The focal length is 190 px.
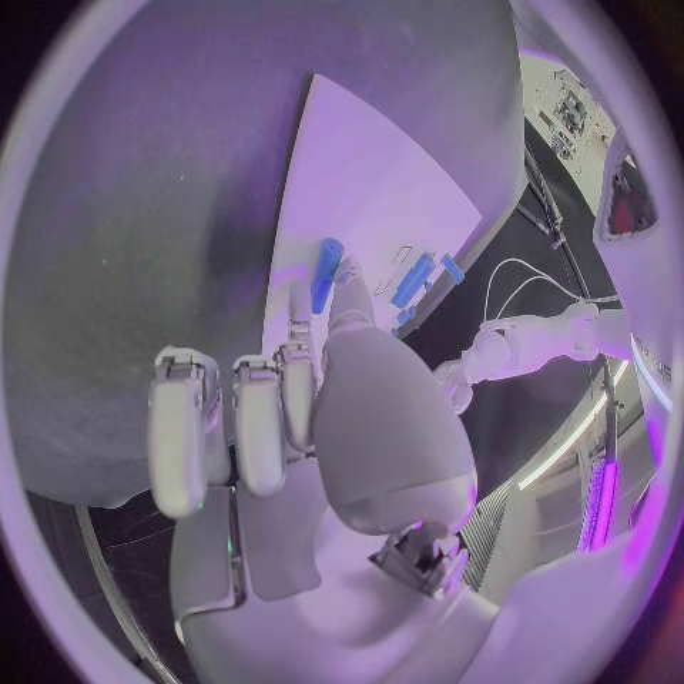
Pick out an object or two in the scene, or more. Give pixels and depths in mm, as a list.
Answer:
- short cylinder (327, 272): 123 mm

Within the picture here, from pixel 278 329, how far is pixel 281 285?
4.3 cm

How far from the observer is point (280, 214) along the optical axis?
0.285ft

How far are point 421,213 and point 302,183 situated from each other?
0.421 ft

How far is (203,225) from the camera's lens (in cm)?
6.6

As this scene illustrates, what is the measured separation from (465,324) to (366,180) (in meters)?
0.778

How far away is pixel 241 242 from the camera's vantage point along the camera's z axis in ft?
0.283

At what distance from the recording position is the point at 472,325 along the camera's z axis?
662mm

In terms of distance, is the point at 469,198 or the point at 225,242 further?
the point at 469,198

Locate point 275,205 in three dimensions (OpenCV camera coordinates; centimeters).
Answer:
(-3.0, -5.4, 8.4)

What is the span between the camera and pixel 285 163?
0.229ft

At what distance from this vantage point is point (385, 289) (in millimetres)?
207

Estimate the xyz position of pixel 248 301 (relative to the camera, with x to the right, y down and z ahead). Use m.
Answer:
(-0.058, -0.021, 0.120)

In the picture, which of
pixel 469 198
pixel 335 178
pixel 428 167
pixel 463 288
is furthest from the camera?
pixel 463 288

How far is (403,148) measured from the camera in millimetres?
93

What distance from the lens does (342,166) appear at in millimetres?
84

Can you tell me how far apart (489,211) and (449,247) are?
15.5 cm

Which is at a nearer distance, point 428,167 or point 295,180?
point 295,180
